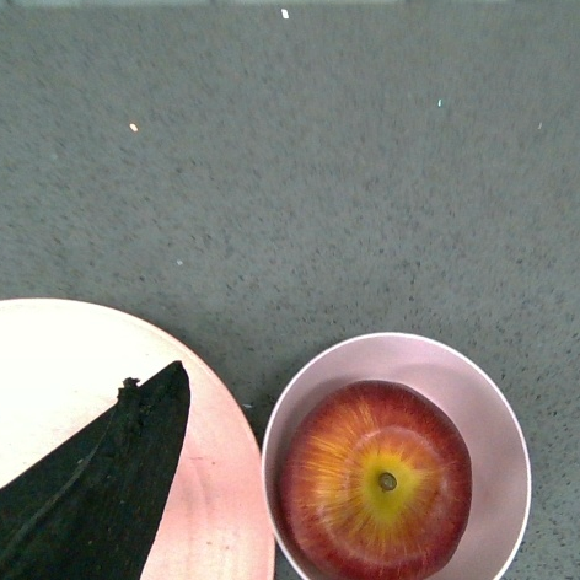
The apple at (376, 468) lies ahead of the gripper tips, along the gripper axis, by 4.8 centimetres.
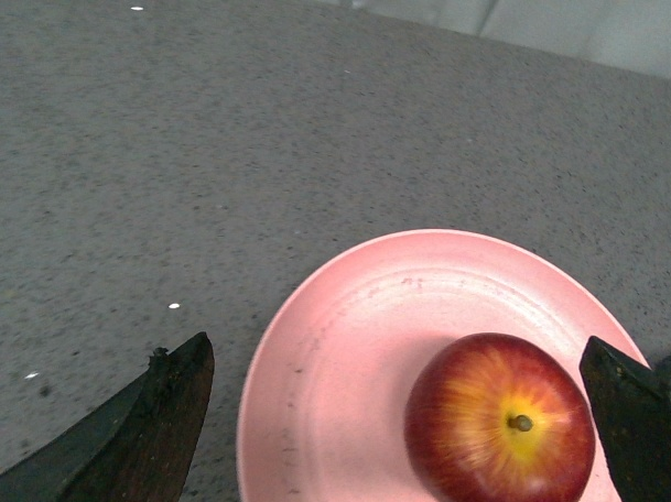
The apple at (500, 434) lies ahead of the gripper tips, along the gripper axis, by 3.5 centimetres.
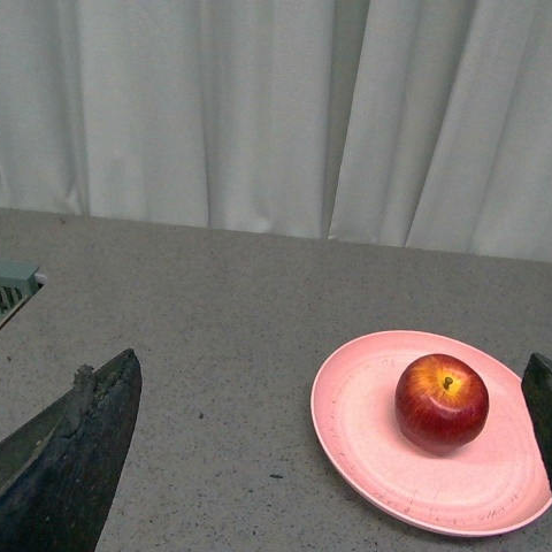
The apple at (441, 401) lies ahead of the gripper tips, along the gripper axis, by 20.2 centimetres.
